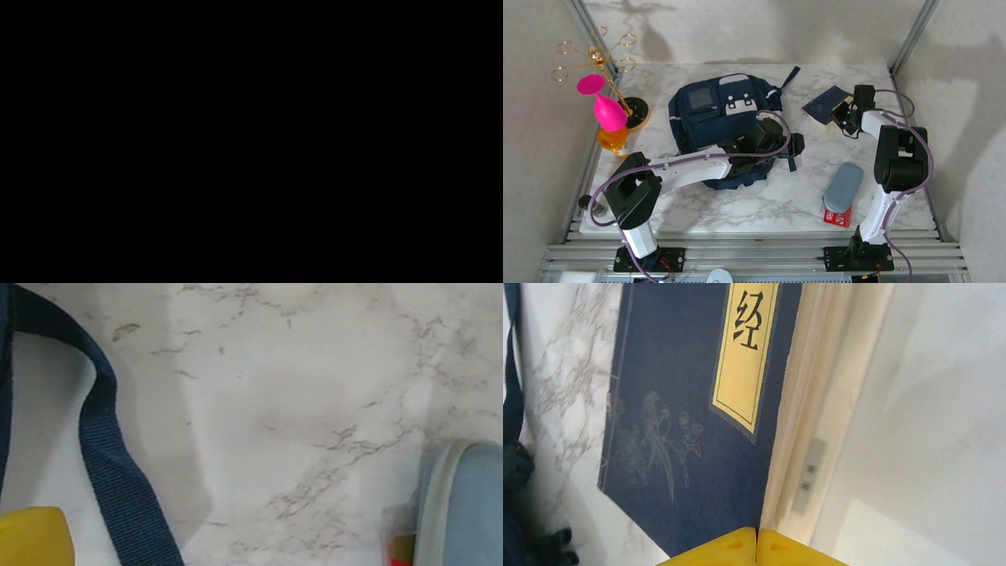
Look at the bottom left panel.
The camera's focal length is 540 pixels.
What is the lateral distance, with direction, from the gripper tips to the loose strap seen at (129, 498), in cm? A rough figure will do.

Probably 7 cm left.

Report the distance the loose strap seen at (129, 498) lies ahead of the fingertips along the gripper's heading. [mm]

95 mm forward.

